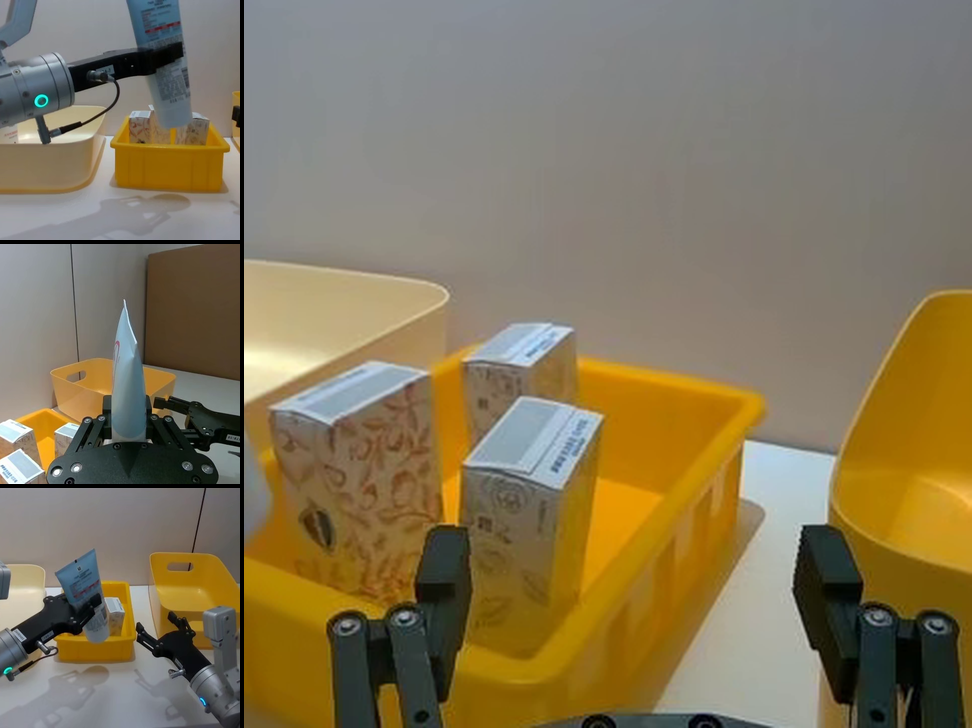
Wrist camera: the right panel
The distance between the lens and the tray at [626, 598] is 264 millimeters.
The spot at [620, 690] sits 301 millimeters from the camera.
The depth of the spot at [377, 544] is 324 millimeters.
